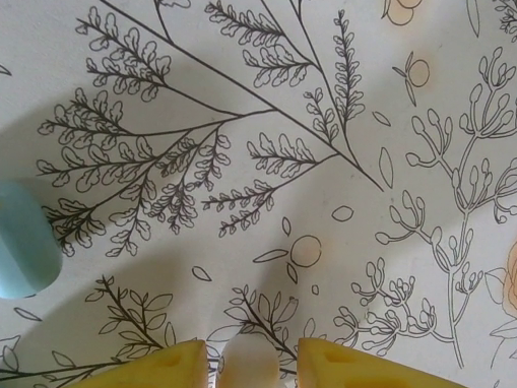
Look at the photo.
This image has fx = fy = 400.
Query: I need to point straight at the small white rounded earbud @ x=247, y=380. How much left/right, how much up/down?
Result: Left: 0.2 cm, down: 0.5 cm.
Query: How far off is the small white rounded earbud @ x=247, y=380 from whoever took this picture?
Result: 9.3 cm.
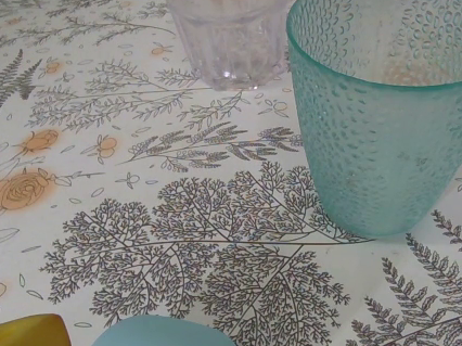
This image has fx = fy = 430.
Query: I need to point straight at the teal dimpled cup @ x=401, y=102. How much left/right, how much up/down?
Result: Right: 3.5 cm, up: 3.9 cm.
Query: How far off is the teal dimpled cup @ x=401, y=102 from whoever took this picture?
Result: 12.0 cm.
